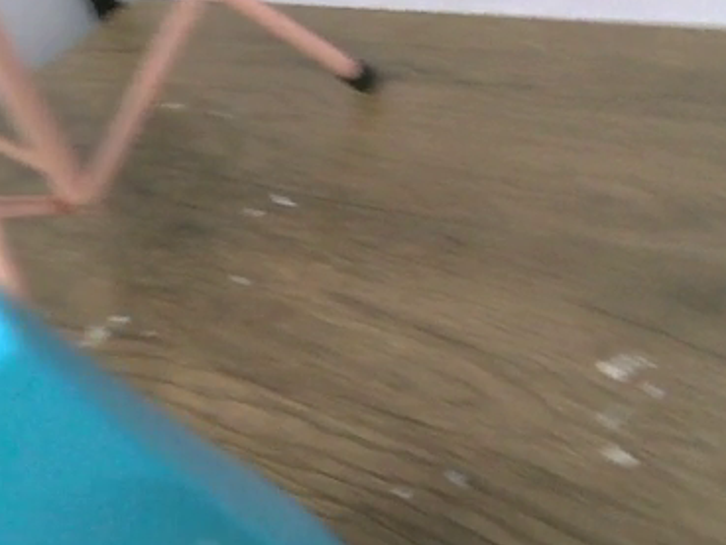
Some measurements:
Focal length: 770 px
The camera sees pixel (x=24, y=339) at a depth of 0.129 m.
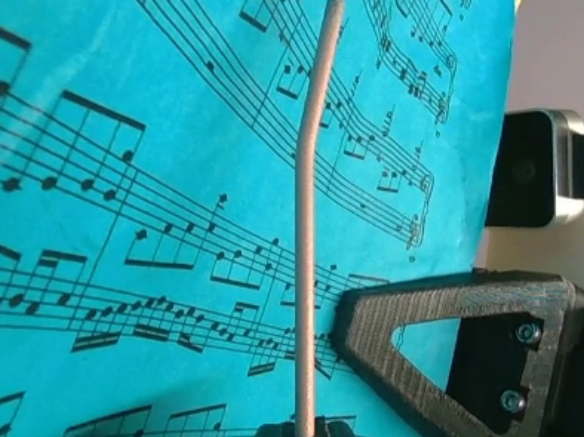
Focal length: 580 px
The camera sees pixel (x=513, y=137) at a depth of 0.212 m.
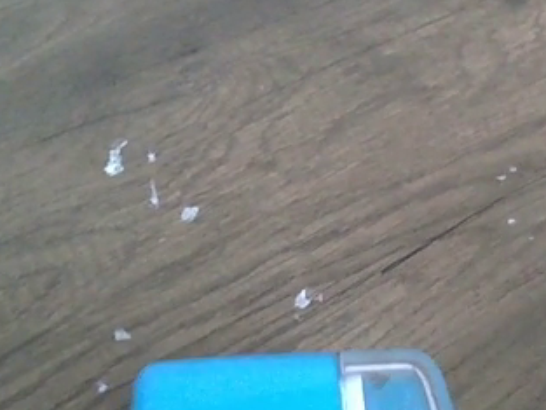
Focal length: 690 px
The camera sees pixel (x=466, y=136) at a depth of 0.343 m.
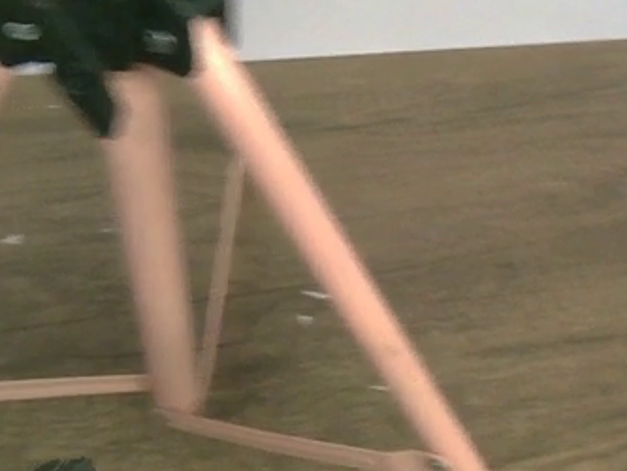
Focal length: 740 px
The camera sees pixel (x=454, y=98) at a depth of 0.576 m.
